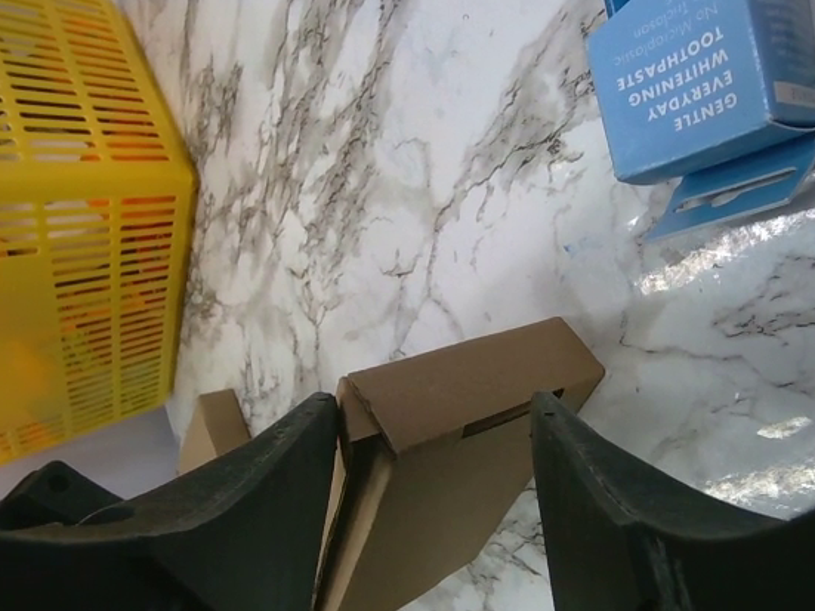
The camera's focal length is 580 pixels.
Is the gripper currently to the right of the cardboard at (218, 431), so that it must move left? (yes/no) Yes
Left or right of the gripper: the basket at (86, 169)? Left
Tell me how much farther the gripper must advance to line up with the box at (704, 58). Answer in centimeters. About 3 centimeters
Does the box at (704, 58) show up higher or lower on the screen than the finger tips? Higher
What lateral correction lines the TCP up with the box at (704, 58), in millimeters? 56 millimeters to the right
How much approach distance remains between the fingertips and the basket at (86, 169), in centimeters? About 28 centimeters
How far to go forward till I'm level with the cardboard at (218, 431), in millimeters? About 172 millimeters
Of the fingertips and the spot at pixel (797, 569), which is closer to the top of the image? The fingertips
